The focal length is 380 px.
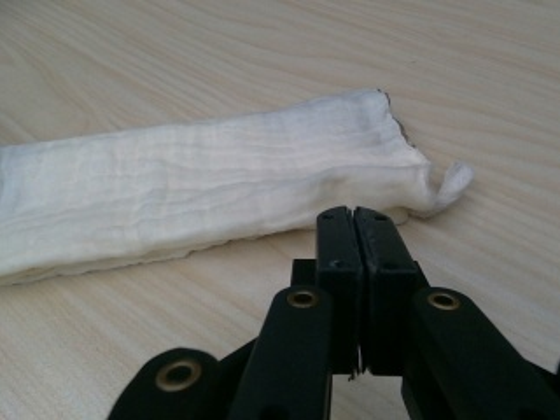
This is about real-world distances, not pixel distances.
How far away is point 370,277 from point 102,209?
0.446 feet

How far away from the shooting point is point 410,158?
161 mm

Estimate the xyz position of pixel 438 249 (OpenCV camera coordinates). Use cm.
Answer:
(6.3, 1.6, 14.6)

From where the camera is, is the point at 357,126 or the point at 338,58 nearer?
the point at 357,126

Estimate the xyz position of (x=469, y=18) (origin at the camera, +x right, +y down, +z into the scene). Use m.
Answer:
(0.119, -0.120, 0.227)

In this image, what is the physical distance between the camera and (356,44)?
0.740 ft

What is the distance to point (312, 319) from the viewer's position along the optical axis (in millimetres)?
64

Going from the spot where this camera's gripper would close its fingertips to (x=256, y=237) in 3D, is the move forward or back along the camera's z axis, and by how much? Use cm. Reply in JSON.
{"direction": "forward", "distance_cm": 4.8}

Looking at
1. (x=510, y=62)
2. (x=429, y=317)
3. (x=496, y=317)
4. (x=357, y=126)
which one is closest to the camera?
(x=429, y=317)

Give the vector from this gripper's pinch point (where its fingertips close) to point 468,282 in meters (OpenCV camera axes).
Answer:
(0.052, 0.021, 0.026)

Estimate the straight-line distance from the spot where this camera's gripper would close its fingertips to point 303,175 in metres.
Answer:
0.056

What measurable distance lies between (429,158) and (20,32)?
0.953ft

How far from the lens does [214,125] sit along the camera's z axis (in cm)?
18.9

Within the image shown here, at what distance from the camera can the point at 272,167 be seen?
0.170 m

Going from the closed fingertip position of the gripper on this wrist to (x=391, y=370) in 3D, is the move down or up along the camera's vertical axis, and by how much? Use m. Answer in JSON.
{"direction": "down", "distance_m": 0.025}

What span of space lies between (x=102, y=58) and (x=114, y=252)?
15.3 cm

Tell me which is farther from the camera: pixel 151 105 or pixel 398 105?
pixel 151 105

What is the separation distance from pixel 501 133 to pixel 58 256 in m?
0.203

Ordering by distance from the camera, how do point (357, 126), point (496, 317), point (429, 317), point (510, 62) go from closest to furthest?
point (429, 317) → point (496, 317) → point (357, 126) → point (510, 62)

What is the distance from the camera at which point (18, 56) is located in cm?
26.2

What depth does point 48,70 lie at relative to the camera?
25.0cm

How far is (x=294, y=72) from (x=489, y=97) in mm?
106

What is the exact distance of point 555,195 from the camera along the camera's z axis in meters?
0.151

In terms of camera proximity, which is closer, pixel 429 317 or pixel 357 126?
pixel 429 317

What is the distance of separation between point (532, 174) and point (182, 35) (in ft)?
0.727

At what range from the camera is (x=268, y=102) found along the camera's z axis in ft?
0.678

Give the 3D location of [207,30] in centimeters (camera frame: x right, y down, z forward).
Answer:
(-4.7, -11.8, 25.4)
